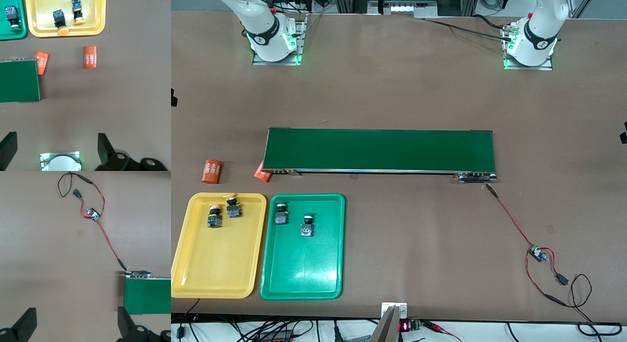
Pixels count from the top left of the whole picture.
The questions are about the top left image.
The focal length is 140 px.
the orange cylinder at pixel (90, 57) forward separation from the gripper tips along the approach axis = 35 centimetres
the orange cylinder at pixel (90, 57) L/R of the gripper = Right
